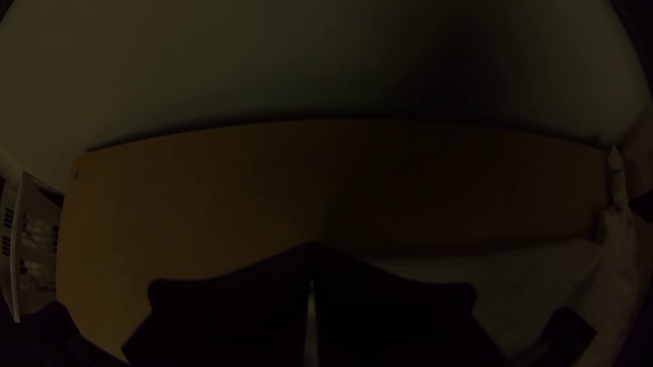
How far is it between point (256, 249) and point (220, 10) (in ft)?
0.467

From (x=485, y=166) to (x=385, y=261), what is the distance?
10.7 cm

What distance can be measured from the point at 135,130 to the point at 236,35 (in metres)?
0.155

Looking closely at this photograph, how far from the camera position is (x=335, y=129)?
15.7cm

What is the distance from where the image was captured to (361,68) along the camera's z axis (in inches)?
5.78

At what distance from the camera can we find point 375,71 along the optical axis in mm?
148

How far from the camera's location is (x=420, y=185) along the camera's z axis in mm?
130

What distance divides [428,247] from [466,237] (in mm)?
26

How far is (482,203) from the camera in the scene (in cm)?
11.7

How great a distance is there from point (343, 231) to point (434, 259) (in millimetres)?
54

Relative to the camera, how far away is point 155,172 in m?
0.157

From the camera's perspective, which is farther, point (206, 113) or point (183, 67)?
point (206, 113)

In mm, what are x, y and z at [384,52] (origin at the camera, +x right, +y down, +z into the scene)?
(48, -88, 132)

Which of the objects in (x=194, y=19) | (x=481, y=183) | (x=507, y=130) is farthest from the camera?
(x=507, y=130)

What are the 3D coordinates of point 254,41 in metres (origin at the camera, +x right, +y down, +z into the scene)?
(-0.035, -0.090, 0.123)

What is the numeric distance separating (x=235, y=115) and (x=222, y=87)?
3.1 centimetres

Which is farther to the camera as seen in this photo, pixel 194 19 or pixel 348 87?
pixel 348 87

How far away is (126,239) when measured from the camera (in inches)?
5.50

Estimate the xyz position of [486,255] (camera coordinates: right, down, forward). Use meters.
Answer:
(0.102, 0.041, 0.106)

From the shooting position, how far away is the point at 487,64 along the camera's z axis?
0.124 m

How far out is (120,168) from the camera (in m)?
0.164

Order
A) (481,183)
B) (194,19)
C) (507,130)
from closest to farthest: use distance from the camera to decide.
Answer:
(194,19), (481,183), (507,130)
